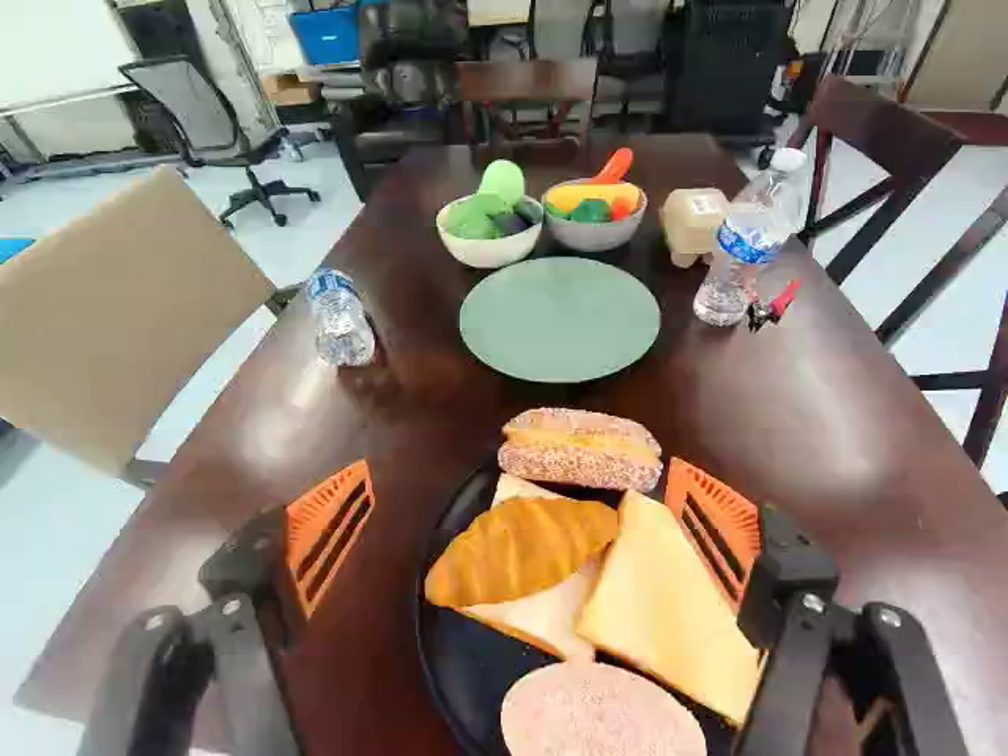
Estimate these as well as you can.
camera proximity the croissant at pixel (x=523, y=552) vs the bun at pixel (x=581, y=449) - The croissant
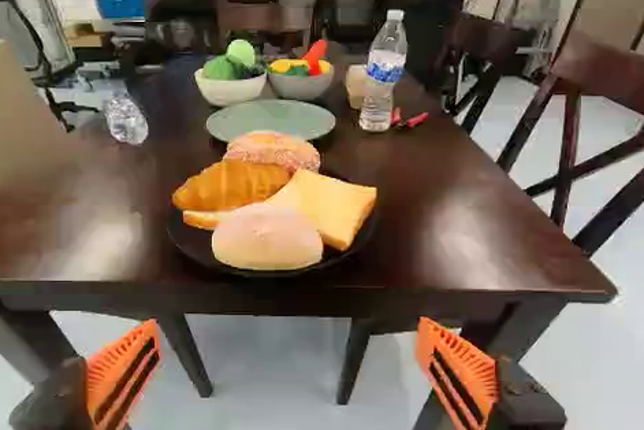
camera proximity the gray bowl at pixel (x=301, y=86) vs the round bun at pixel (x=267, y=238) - The round bun
